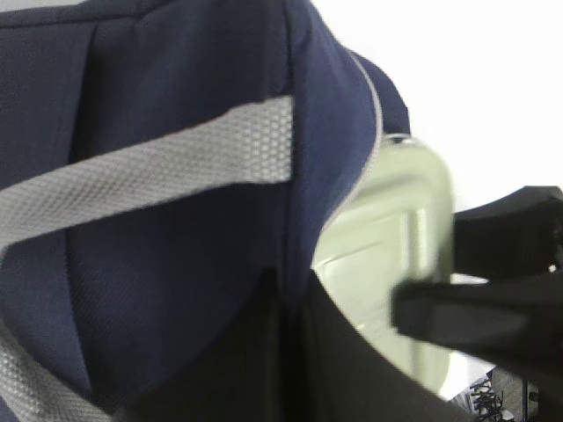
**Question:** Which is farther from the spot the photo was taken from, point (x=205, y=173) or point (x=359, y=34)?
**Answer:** point (x=359, y=34)

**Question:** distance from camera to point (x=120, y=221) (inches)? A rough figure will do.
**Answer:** roughly 5 inches

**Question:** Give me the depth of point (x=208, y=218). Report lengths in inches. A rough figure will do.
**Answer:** roughly 5 inches

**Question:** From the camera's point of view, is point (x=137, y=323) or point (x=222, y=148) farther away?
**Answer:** point (x=137, y=323)

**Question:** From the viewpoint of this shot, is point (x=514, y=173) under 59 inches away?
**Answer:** yes

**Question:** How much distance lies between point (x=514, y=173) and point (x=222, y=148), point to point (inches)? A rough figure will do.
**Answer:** roughly 24 inches

